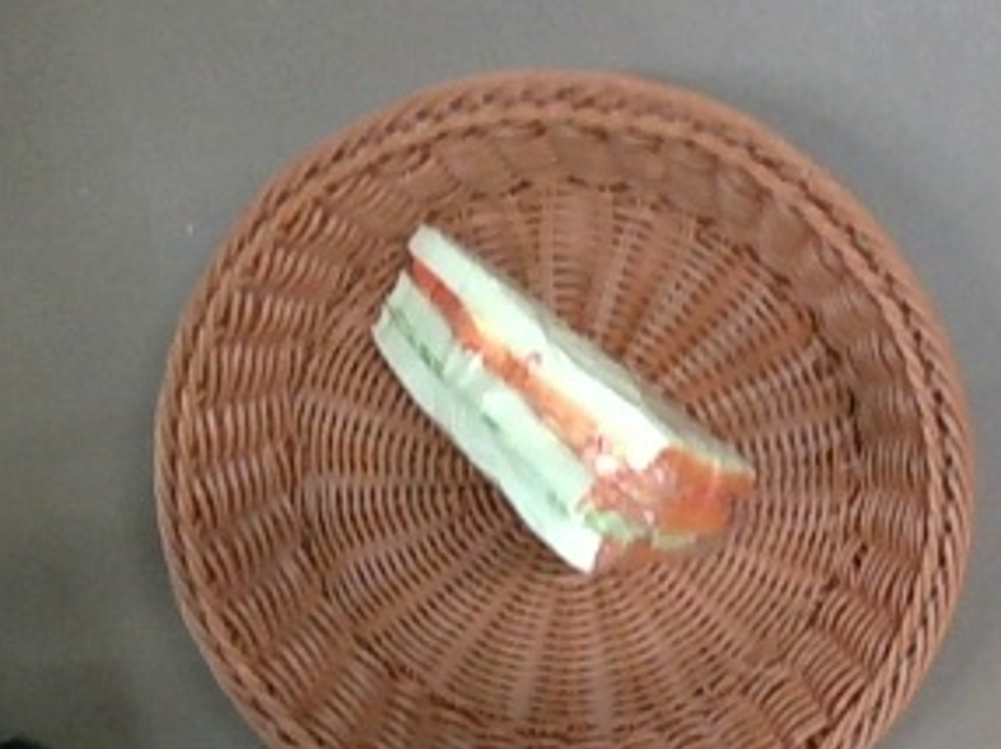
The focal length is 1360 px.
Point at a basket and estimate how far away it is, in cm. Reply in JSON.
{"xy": [418, 649], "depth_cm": 54.1}
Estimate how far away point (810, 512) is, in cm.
52.3
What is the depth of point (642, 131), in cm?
45.4
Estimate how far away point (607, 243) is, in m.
0.501
